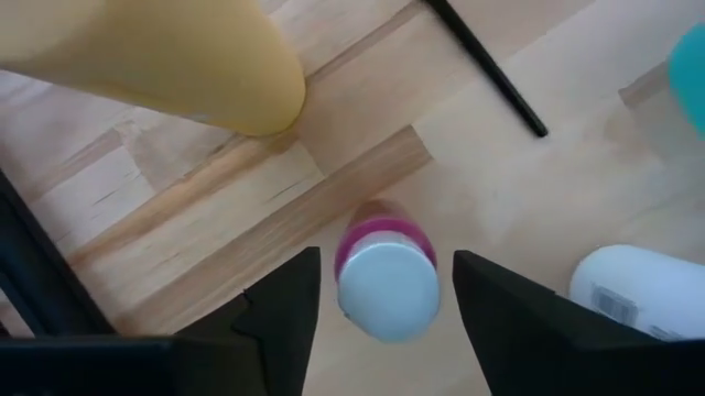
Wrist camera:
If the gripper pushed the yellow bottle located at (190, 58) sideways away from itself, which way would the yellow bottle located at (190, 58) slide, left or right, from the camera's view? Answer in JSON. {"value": "left"}
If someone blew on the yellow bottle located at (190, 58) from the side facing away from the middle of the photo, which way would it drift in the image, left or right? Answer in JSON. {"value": "right"}
